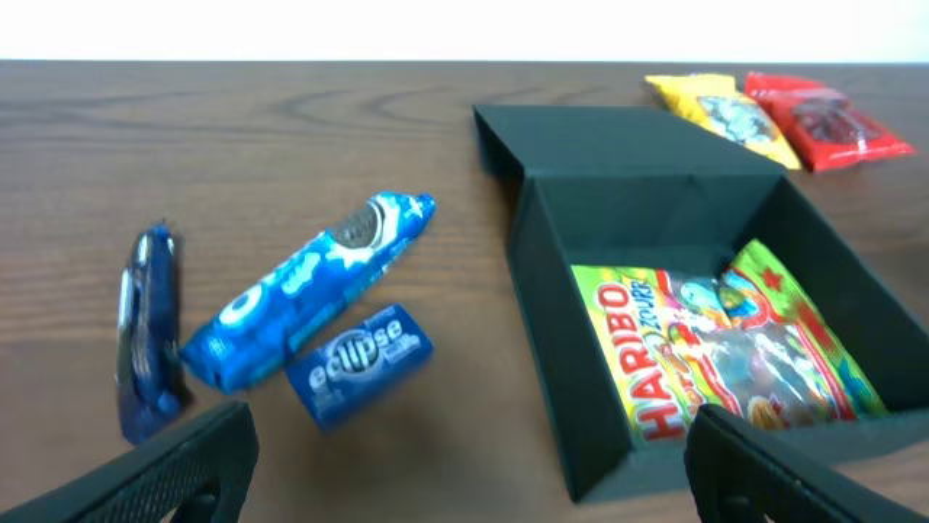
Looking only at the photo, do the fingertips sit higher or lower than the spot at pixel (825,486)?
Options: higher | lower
higher

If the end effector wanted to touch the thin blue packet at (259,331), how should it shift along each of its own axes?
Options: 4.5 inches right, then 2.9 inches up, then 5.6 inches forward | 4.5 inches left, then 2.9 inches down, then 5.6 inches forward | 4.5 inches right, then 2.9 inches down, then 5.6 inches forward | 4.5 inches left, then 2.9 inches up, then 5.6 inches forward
4.5 inches left, then 2.9 inches down, then 5.6 inches forward

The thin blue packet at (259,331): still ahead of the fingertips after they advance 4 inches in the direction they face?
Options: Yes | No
Yes

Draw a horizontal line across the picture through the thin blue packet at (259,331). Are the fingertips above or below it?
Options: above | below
below

